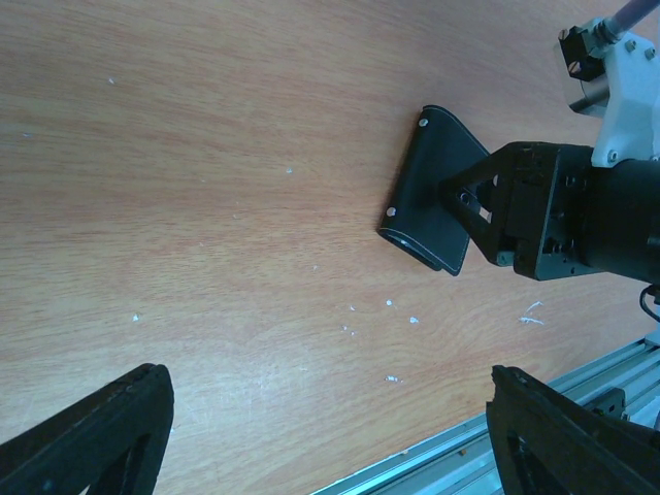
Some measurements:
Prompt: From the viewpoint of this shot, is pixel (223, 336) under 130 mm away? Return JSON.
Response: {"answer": false}

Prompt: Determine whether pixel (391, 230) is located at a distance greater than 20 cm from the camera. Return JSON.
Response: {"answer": true}

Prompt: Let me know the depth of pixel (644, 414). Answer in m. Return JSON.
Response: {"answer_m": 0.583}

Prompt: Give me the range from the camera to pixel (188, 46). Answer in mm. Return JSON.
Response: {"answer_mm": 204}

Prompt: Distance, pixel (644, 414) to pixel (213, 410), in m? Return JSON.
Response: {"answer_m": 0.658}

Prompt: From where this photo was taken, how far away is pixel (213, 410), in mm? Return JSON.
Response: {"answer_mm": 215}

